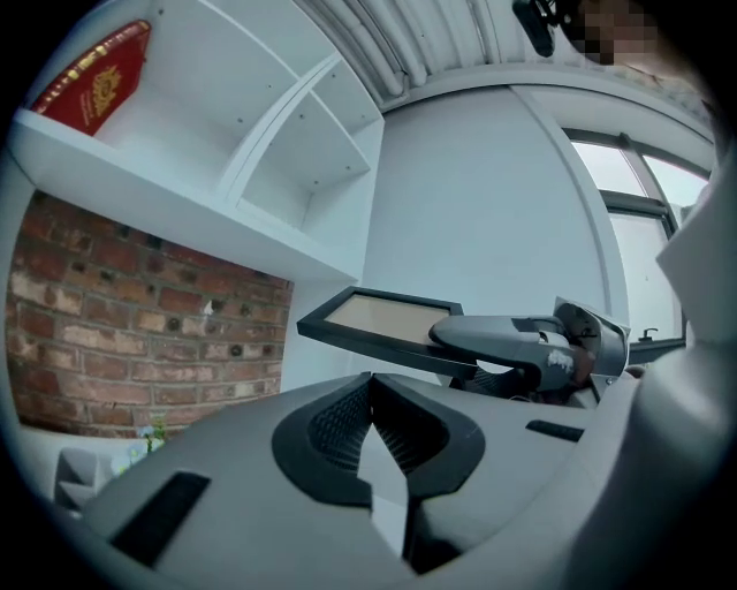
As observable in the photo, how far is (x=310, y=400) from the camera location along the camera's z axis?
0.071m

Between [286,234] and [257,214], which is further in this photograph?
[286,234]

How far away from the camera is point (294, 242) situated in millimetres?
252

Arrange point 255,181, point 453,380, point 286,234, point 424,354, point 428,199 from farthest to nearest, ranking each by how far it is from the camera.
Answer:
1. point 428,199
2. point 255,181
3. point 286,234
4. point 453,380
5. point 424,354

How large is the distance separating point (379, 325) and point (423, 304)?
72mm

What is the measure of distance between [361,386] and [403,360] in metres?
0.043

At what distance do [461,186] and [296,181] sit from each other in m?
0.684

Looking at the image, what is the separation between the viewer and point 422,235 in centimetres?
70.6

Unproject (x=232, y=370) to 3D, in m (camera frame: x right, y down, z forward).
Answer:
(-0.401, 0.226, 0.401)

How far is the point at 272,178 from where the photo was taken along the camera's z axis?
16.91 inches

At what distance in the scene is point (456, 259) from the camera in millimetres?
616

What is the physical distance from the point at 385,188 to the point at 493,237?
0.615 meters

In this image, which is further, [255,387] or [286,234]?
[255,387]

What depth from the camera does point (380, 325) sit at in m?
0.158

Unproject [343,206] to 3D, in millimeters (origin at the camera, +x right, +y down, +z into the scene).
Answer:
(-76, -244, 461)

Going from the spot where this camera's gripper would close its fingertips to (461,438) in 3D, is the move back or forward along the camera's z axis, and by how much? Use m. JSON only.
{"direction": "back", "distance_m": 0.065}

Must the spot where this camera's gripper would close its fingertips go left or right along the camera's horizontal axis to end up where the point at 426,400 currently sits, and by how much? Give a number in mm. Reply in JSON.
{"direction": "right", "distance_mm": 18}

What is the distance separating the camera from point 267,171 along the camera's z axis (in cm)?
41.2

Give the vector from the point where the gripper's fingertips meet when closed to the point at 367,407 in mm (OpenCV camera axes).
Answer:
(-10, 18, -13)

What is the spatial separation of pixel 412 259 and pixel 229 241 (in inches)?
24.57

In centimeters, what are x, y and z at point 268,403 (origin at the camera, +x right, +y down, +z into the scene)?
(-4.7, 5.1, 6.5)

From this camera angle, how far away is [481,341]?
0.348ft

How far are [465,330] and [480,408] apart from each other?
0.063 m

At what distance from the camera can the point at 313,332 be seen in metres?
0.150

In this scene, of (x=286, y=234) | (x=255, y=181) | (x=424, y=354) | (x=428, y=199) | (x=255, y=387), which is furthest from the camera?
(x=428, y=199)

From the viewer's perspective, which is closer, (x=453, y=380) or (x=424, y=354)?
(x=424, y=354)

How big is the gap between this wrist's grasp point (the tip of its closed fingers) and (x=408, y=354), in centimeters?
2.4
